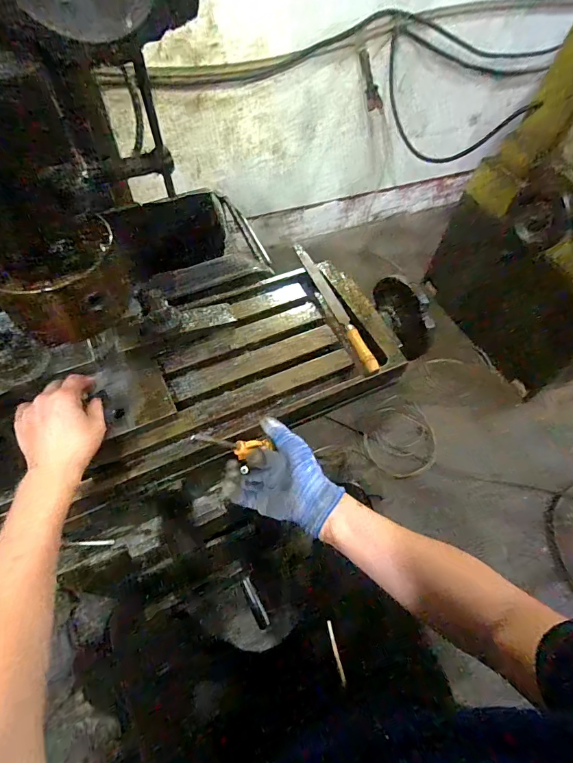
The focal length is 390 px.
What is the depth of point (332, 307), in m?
0.607
